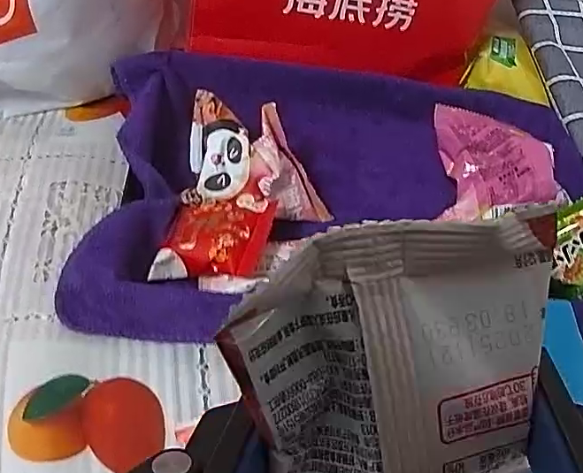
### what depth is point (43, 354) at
Roughly 26.5 centimetres from the viewpoint.

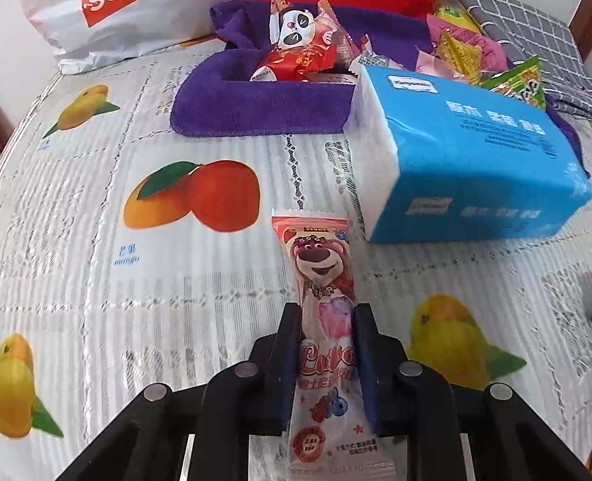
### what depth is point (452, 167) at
Roughly 11.1 centimetres from the viewpoint.

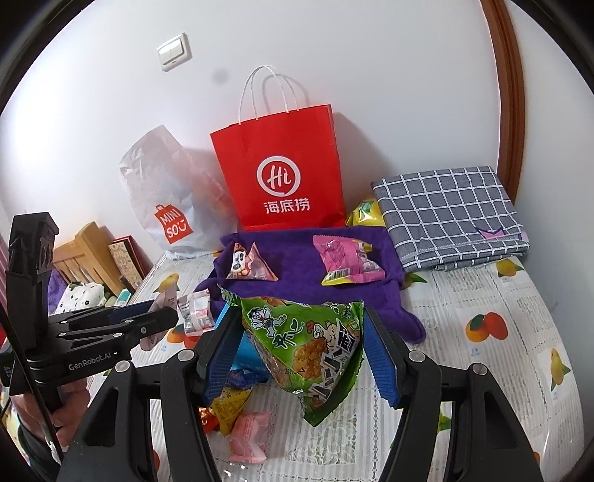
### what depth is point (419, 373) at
Roughly 6.1 centimetres from the viewpoint.

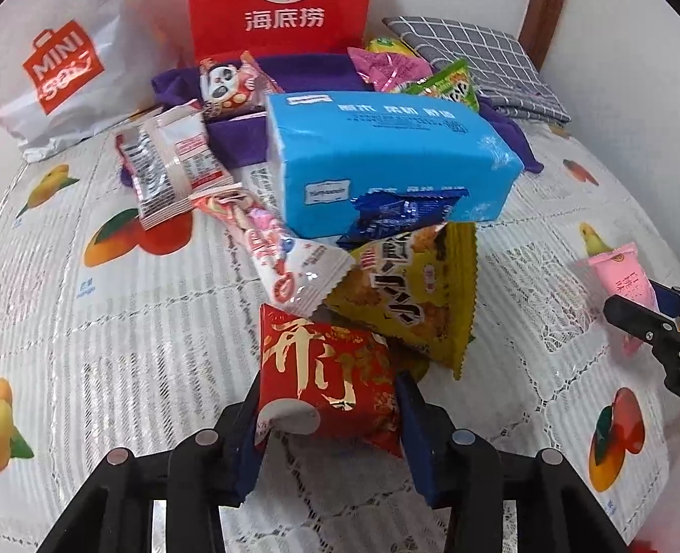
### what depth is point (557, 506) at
Roughly 4.2 centimetres from the viewpoint.

